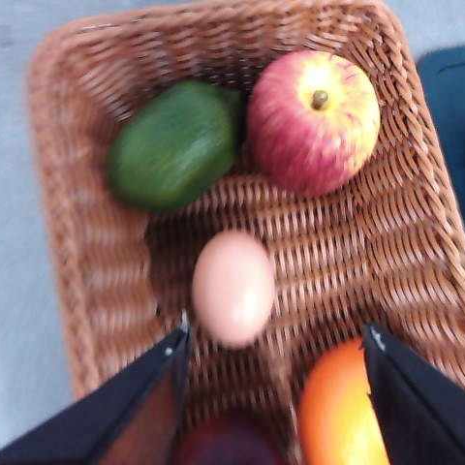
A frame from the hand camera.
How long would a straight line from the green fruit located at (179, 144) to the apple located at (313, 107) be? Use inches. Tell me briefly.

Roughly 2.7 inches in a straight line.

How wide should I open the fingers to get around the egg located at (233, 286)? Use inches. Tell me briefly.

Just about 1.7 inches.

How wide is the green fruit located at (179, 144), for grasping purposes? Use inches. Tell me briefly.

The green fruit located at (179, 144): about 2.0 inches.

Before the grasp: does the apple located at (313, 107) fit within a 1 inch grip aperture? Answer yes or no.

No.

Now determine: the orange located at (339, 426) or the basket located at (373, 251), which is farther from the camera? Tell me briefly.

Looks like the basket.

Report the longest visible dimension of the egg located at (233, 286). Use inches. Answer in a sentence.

I'd put the egg located at (233, 286) at 2.4 inches.

